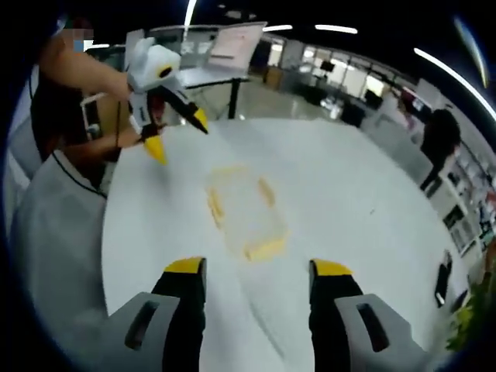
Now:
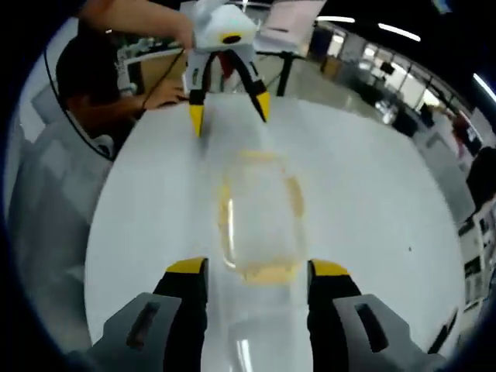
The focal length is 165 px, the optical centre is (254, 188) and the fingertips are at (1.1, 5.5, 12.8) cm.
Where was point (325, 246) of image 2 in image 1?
[302, 226]
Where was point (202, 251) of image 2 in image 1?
[200, 252]
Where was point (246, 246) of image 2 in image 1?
[236, 243]
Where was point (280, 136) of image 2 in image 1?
[240, 152]
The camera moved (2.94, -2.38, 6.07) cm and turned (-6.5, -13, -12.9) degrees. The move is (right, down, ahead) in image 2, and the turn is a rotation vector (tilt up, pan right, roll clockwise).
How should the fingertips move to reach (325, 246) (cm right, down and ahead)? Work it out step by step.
In image 1: (302, 226)
Lens distortion: too large to triangulate
Depth by eye ≈ 20.5 cm
Right of the camera ≈ 9.9 cm
Down from the camera ≈ 8.0 cm
From the fingertips = (right, down, depth) − fingertips = (9.9, 8.0, 20.5) − (1.1, 5.5, 12.8) = (8.8, 2.5, 7.7) cm
Is that point where the fingertips would close? no
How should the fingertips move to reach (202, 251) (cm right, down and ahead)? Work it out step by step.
In image 1: (200, 252)
Lens distortion: small
Corrected for the turn = (200, 252) rotated by (6.5, 13, 12.9) degrees = (230, 220)
Disparity in y = 220 − 251 = -31 px
Pixels from centre = 220 − 188 = 32 px
Depth = (focal length × move down − pixels from centre × move ahead) / disparity = (165 × (-2.38) − 32 × 6.07) / (-31) = (-392.7 − 194.24) / (-31) = -586.94 / (-31) = 18.9 cm
Right of the camera ≈ -6.5 cm
Down from the camera ≈ 7.9 cm
From the fingertips = (right, down, depth) − fingertips = (-6.5, 7.9, 18.9) − (1.1, 5.5, 12.8) = (-7.6, 2.4, 6.1) cm
Is that point where the fingertips would close? no
